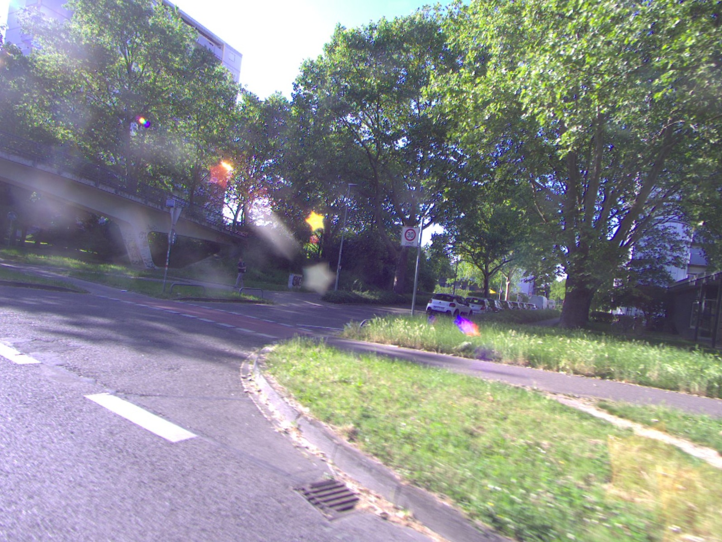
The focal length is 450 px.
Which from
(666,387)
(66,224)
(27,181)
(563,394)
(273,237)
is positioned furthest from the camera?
(66,224)

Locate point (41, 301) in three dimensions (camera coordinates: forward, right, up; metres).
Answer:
(10.74, -7.58, -0.71)

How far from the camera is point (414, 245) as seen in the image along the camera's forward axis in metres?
14.0

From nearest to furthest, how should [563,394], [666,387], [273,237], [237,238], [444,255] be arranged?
[563,394] < [666,387] < [273,237] < [237,238] < [444,255]

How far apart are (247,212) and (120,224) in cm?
1605

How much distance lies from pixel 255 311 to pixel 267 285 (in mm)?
14311

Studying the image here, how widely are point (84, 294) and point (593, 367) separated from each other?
1411cm

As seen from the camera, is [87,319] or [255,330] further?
[255,330]

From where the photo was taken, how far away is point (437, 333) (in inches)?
428

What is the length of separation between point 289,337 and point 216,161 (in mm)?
32781

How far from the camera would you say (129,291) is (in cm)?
1673

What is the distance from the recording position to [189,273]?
99.2 ft

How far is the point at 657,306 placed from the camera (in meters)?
39.7

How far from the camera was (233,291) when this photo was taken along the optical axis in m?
21.9

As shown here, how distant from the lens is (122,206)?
30039 millimetres

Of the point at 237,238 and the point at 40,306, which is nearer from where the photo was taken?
the point at 40,306

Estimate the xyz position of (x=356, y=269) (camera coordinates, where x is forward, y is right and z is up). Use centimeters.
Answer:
(4250, -40, 15)

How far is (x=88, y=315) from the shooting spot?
9452 millimetres

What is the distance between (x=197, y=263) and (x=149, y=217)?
21.8 ft

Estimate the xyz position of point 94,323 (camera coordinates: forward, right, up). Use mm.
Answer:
(8613, -5094, -961)

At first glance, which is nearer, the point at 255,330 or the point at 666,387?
the point at 666,387

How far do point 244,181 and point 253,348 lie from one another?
117 feet

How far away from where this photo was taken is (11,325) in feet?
24.6
